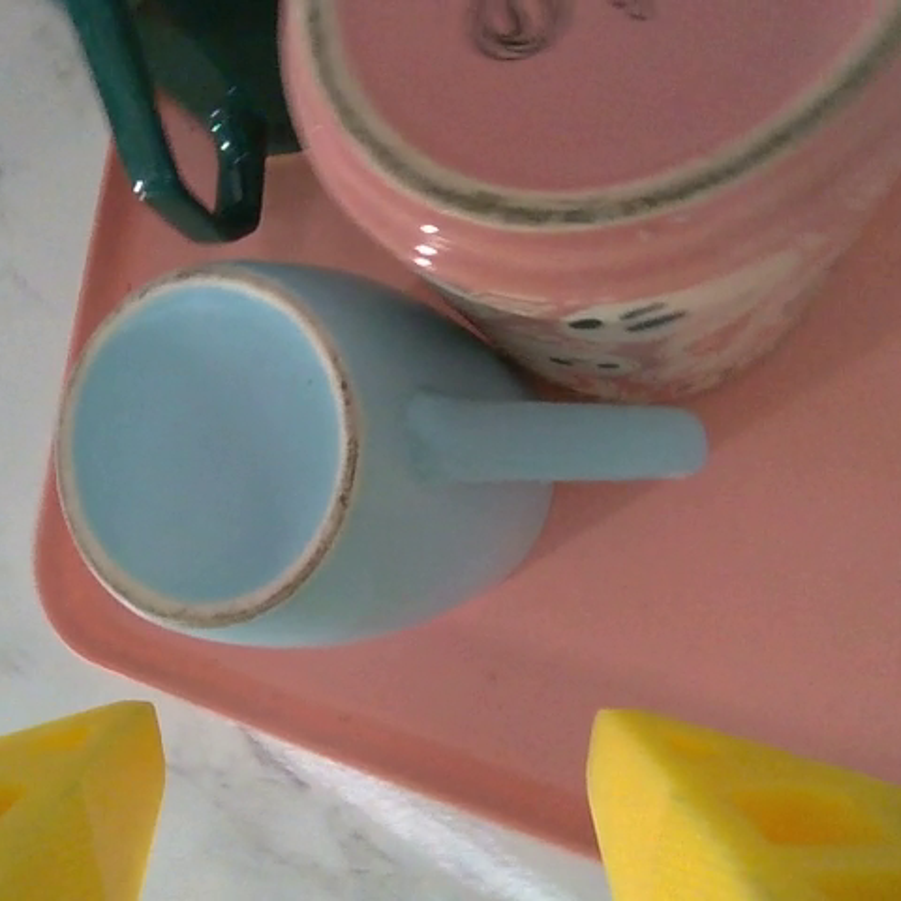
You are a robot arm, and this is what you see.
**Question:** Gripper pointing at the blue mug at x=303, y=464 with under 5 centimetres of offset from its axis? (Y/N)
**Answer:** Y

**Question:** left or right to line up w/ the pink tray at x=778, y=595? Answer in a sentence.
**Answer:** With respect to the fingers, the pink tray at x=778, y=595 is located on the right.

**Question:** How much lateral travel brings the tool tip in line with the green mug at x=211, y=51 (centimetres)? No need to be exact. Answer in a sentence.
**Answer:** The lateral offset of the green mug at x=211, y=51 from the gripper fingertips is 4 centimetres to the left.

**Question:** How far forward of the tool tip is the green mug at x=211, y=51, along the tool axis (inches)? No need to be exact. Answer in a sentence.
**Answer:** Along where the gripper points, the separation between its tips and the green mug at x=211, y=51 is 5 inches.

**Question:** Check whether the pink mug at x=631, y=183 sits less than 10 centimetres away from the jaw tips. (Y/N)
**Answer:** Y

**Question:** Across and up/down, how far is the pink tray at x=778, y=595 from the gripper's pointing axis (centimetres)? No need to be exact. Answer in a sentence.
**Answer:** Move the gripper 10 centimetres to the right and 3 centimetres down.

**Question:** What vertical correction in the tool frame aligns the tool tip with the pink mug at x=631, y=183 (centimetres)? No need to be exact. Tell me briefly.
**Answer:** The gripper should go 7 centimetres up.

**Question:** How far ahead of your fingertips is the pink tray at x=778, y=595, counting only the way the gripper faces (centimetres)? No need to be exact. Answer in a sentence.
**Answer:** The fingertips would draw level with the pink tray at x=778, y=595 after a forward move of 8 centimetres.

